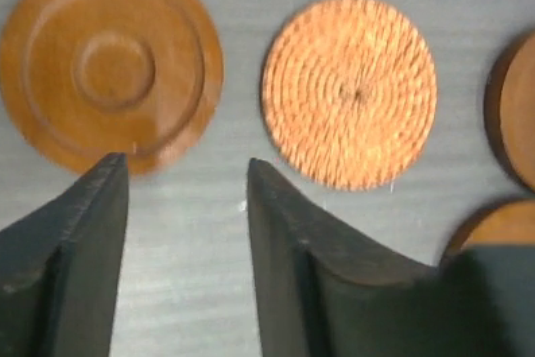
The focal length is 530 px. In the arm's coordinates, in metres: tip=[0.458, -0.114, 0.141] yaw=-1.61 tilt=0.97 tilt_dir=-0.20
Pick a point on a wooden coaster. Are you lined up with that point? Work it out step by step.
Wooden coaster: at (349, 90)
Going straight down, the gripper lands at: (185, 165)
Gap right in the image ≈ 0.119 m
Gap up in the image ≈ 0.036 m
Image right, in the arm's axes = (cos(yaw), sin(yaw)) = (cos(-1.61), sin(-1.61)) = (-0.039, -0.999)
Image up, in the arm's axes = (-sin(yaw), cos(yaw)) = (0.999, -0.039)
Move = gap right × image right + gap up × image up = 0.119 × (-0.039, -0.999) + 0.036 × (0.999, -0.039) = (0.031, -0.120) m
Target = tip + move = (0.458, -0.114) + (0.031, -0.120) = (0.489, -0.234) m
Length of the move = √(0.031² + (-0.120)²) = 0.124 m
Lined up (within 0.02 m)? 0.124 ≥ 0.02, so no
